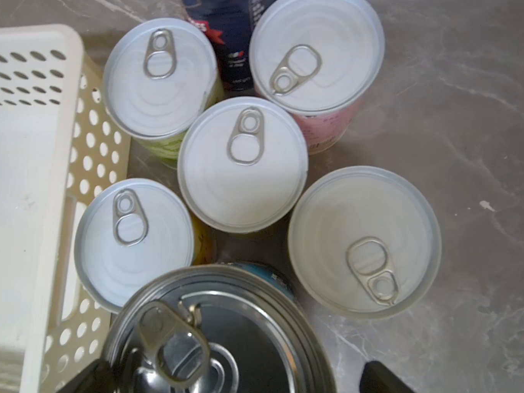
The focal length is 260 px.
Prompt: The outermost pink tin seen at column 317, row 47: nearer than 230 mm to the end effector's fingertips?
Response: yep

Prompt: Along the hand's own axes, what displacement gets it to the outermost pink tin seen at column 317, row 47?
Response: 48 mm right; 107 mm up; 117 mm forward

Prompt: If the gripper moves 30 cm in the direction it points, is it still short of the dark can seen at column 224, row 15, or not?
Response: nope

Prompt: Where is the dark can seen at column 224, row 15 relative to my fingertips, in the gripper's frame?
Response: 6 mm left; 123 mm up; 126 mm forward

